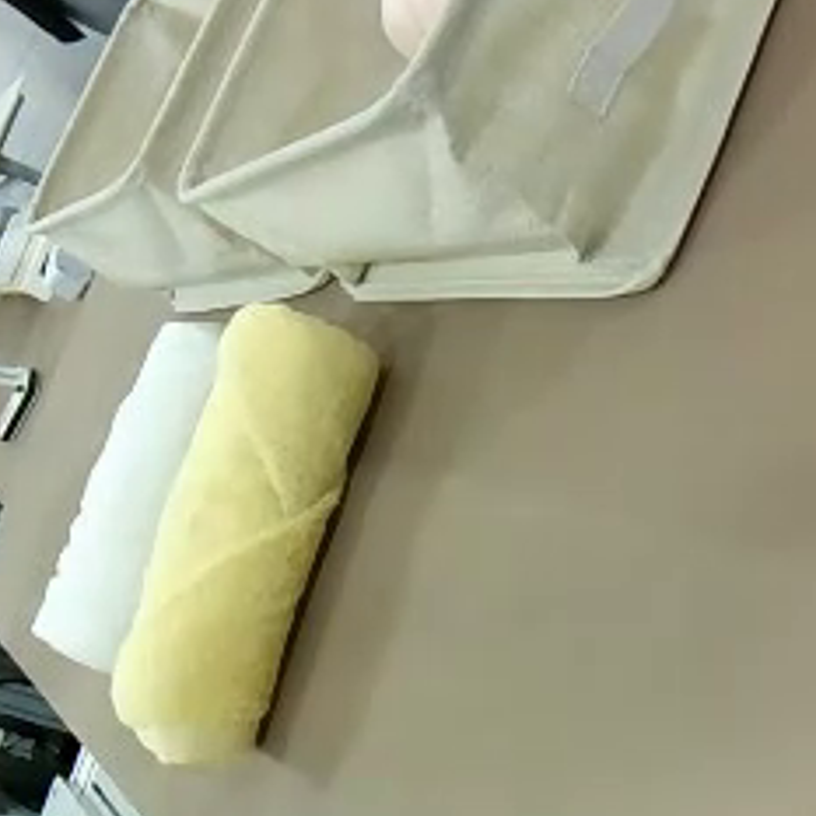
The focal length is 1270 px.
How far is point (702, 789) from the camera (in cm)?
38.1
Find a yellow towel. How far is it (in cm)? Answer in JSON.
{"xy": [264, 471], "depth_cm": 59.1}
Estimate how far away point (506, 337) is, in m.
0.56
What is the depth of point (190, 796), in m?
0.65
